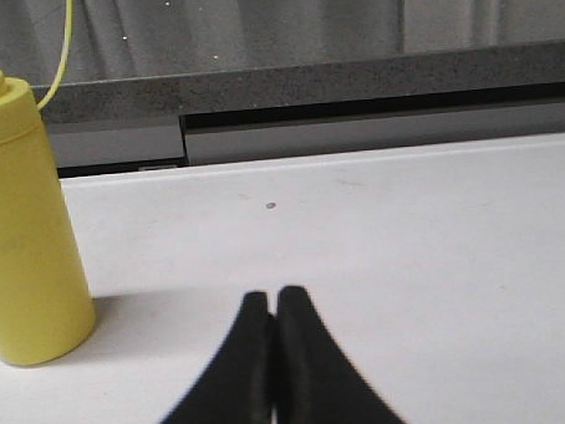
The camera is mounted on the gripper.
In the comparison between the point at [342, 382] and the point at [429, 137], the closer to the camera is the point at [342, 382].
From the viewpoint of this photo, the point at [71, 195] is 56.9 cm away.
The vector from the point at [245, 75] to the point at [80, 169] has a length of 20.0 cm.
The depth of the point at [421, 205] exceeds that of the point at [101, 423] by 16.5 cm.
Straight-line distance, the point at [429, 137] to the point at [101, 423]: 41.1 cm.
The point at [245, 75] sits 55.3 cm from the camera.
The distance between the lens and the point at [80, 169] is 61.6 cm.
